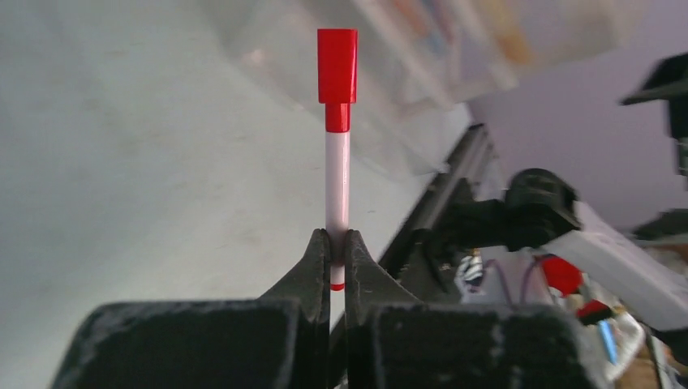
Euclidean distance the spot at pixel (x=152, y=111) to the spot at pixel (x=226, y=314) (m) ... 0.217
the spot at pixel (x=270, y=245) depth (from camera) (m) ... 0.258
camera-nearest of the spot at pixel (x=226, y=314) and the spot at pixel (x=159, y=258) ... spot at pixel (x=226, y=314)
